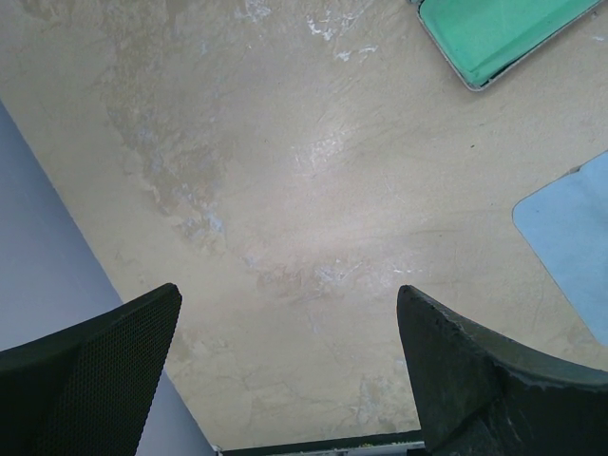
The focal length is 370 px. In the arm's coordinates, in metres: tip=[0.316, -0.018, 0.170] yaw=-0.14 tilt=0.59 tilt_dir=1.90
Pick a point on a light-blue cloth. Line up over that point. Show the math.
Light-blue cloth: at (562, 218)
Spot straight below the gripper: (354, 204)
Error right in the image ~ 0.144 m
Error up in the image ~ 0.000 m
Image right, in the arm's axes = (cos(yaw), sin(yaw)) = (cos(-0.14), sin(-0.14)) = (0.990, -0.140)
Image up, in the arm's axes = (-sin(yaw), cos(yaw)) = (0.140, 0.990)
Move = error right * image right + error up * image up = 0.144 * (0.990, -0.140) + 0.000 * (0.140, 0.990) = (0.143, -0.020) m
Target = tip + move = (0.316, -0.018) + (0.143, -0.020) = (0.459, -0.038) m
Distance to move = sqrt(0.143**2 + (-0.020)**2) = 0.144 m
Lined up to begin with (within 0.02 m)? 0.144 >= 0.02, so no
